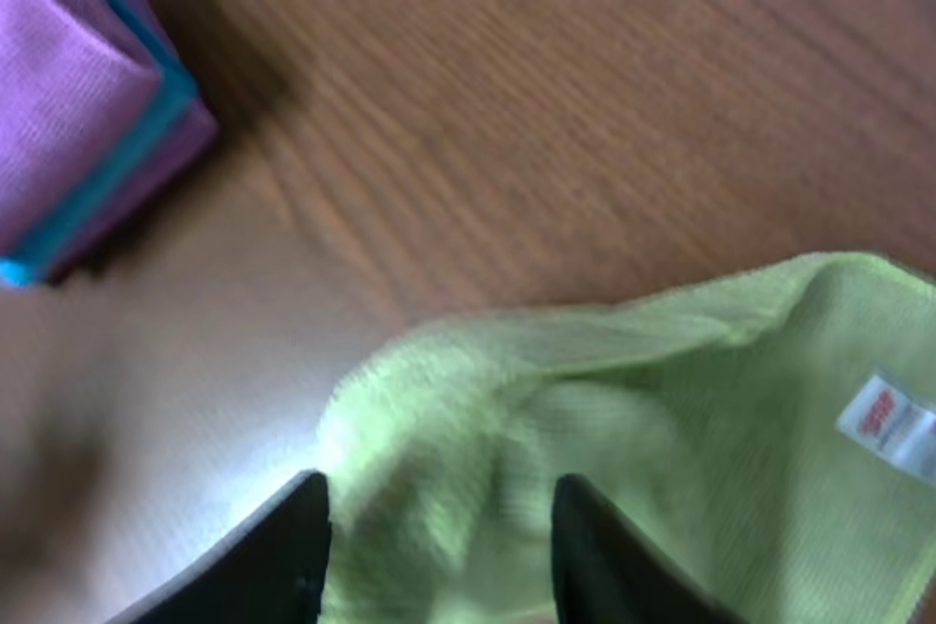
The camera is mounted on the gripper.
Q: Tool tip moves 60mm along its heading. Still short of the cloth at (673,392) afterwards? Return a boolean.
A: True
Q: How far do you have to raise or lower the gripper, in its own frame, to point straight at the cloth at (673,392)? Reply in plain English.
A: The TCP, moving up or down in the tool frame to center on the cloth at (673,392), needs to go 35mm down.
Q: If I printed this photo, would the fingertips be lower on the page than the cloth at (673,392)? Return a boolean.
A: True.
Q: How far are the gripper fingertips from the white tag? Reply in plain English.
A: The white tag is located 174mm from the end effector's fingertips.
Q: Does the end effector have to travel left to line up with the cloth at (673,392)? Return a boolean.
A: False
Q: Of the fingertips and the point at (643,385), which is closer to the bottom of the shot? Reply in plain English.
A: The fingertips are nearer the bottom of the shot than the point at (643,385).
